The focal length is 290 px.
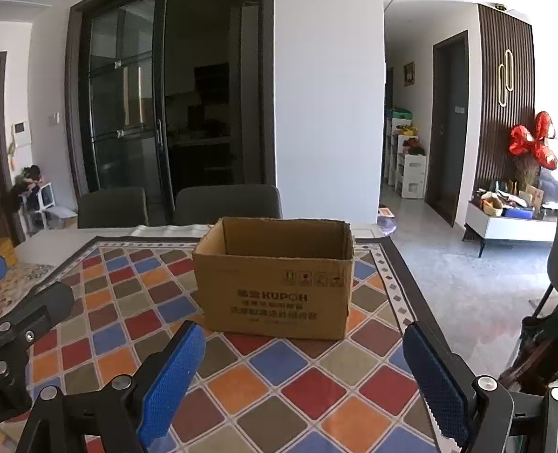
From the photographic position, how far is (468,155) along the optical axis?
2.217 metres

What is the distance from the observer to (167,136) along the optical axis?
1713 millimetres

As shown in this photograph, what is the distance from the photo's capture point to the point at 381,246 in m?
0.715

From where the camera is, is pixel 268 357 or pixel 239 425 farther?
pixel 268 357

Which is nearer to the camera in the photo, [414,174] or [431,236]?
[431,236]

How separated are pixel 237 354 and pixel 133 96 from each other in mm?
1854

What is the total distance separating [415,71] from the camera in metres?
3.314

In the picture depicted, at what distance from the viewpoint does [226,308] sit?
0.425m

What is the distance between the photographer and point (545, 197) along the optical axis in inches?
75.02

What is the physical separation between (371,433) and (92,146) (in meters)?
2.249

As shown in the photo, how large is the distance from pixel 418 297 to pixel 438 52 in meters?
3.436

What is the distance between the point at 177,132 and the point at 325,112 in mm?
1062

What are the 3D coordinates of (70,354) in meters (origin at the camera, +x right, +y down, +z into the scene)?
(-0.384, 0.220, 0.379)

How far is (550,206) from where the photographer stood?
1.889 meters

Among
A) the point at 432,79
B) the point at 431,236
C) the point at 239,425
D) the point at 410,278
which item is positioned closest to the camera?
the point at 239,425

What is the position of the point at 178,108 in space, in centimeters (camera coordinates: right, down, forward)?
(-70.7, -81.8, 178.6)

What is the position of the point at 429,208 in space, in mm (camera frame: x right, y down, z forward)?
(1807, -234, 3139)

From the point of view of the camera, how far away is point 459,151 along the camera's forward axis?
2.616 m

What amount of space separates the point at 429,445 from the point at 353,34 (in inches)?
65.22

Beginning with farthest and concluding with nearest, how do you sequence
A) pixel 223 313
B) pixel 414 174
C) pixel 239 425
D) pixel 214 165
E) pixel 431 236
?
1. pixel 414 174
2. pixel 431 236
3. pixel 214 165
4. pixel 223 313
5. pixel 239 425

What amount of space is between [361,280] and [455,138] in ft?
9.896

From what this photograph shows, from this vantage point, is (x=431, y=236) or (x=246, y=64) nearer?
(x=246, y=64)

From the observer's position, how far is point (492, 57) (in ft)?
5.439
